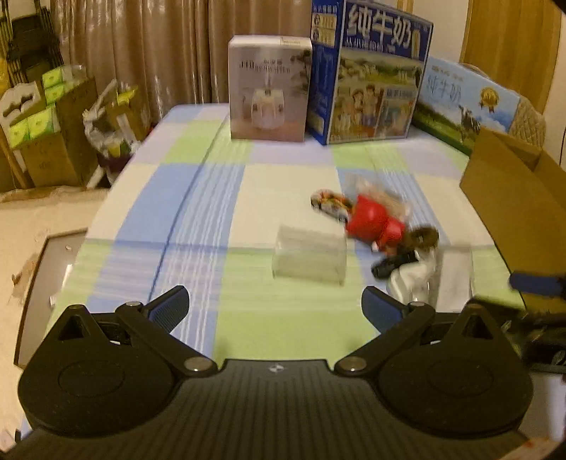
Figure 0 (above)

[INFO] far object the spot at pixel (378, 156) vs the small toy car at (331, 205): The spot at pixel (378, 156).
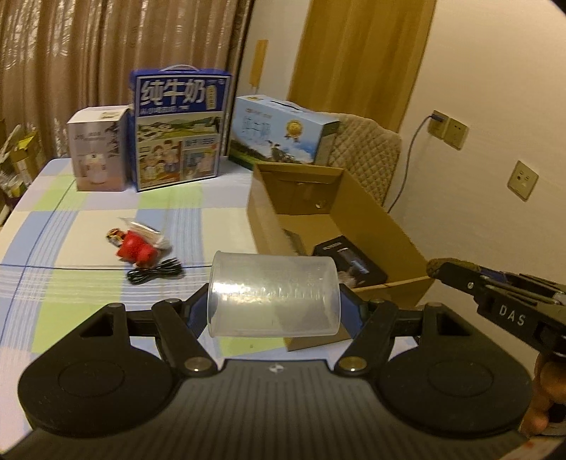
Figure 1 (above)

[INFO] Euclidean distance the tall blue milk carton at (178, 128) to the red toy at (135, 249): 30 cm.
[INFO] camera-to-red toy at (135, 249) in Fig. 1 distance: 40 cm.
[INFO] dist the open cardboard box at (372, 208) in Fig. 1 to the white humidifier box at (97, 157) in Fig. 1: 61 cm.
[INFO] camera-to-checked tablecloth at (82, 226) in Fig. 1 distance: 44 cm.
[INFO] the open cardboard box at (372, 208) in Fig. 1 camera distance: 49 cm.
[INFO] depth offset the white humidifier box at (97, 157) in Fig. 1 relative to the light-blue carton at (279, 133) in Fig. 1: -18 cm.
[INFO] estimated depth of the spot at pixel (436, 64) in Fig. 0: 45 cm.
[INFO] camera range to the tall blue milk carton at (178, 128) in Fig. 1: 54 cm.
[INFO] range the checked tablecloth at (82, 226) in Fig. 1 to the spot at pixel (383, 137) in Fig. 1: 98 cm.
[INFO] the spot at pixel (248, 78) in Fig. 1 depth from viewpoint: 118 cm.
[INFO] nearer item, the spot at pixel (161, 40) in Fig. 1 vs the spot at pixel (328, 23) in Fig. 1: The spot at pixel (328, 23) in Fig. 1.
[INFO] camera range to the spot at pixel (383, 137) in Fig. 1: 90 cm.
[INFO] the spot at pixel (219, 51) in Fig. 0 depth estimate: 114 cm.
